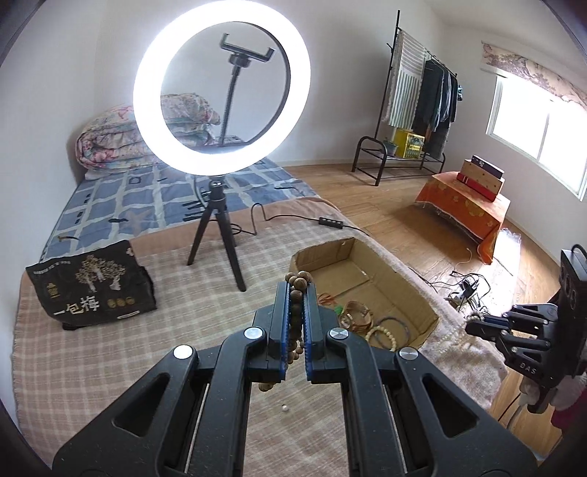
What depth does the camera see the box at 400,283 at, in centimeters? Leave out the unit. 39.2
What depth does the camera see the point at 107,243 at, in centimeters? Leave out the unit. 44.1
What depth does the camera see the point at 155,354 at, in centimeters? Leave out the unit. 26.3
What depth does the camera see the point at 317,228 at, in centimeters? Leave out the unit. 60.4
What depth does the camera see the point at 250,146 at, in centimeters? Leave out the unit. 32.3
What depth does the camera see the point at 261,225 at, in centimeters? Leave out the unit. 58.1
